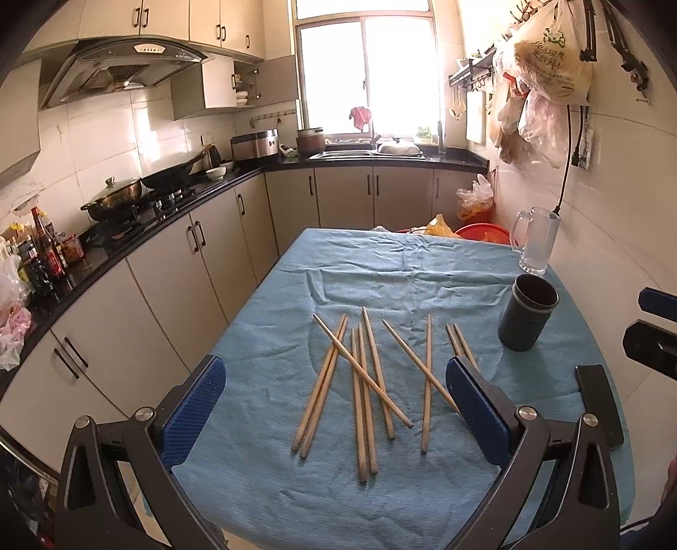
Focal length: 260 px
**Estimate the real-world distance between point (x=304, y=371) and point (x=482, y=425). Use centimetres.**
30.3

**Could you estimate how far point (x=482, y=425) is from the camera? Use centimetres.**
7.2

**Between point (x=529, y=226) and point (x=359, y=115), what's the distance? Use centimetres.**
152.7

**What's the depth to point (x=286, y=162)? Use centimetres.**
162.0

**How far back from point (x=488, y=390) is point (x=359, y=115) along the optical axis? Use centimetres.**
148.4

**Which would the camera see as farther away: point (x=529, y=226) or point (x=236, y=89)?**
point (x=236, y=89)

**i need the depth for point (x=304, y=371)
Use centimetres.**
35.0

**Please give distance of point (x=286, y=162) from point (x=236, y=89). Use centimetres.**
84.4

